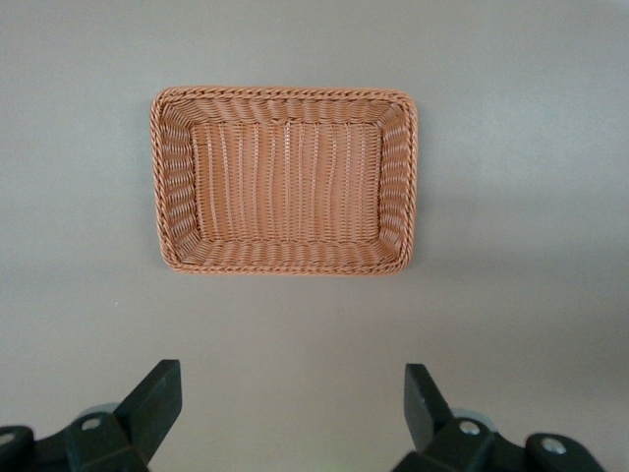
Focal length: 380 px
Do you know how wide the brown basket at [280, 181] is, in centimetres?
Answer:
Roughly 24cm
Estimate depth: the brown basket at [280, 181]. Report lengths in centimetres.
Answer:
Roughly 56cm
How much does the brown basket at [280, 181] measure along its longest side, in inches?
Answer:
Roughly 13in
